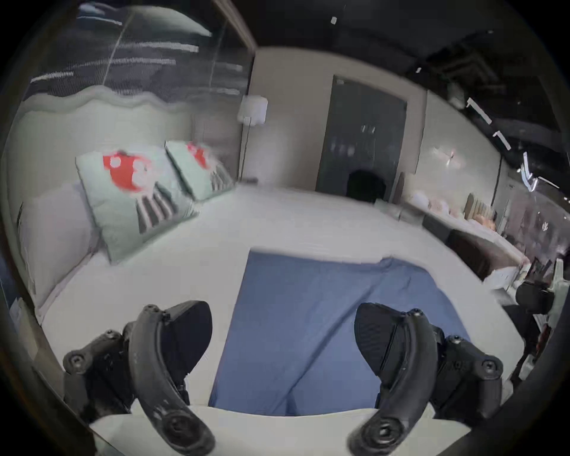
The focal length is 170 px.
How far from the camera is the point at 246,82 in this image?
6.768ft

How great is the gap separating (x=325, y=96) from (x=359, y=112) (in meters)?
0.612

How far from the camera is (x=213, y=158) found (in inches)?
38.26

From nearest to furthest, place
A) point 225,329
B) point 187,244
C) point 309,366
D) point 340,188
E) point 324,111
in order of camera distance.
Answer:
point 309,366 → point 225,329 → point 187,244 → point 324,111 → point 340,188

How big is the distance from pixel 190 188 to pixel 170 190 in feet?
0.838

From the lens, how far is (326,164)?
8.764 ft

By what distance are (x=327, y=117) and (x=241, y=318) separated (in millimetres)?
2942

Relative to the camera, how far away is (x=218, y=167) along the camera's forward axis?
0.975m

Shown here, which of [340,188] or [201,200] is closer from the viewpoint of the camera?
[201,200]

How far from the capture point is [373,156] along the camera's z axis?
252.4cm

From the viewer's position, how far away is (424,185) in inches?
93.24

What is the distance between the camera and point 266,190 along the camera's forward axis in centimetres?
120.1

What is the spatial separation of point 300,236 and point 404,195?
9.315ft

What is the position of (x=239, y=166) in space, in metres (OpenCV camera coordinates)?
(-0.751, -1.007, 2.590)

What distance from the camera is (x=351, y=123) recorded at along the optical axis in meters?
2.326

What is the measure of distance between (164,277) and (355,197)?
1.987 metres

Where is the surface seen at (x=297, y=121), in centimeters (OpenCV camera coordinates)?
(20.1, -173.0, 239.1)

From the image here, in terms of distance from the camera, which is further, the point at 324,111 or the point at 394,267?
the point at 324,111

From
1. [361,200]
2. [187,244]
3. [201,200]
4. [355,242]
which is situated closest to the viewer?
[187,244]

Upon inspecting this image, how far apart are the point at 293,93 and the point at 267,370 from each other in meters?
3.141

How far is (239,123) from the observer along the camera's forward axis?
7.455 feet

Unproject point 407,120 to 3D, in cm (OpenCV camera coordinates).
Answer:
(221.8, -194.5, 213.0)

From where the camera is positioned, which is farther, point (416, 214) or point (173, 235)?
point (416, 214)
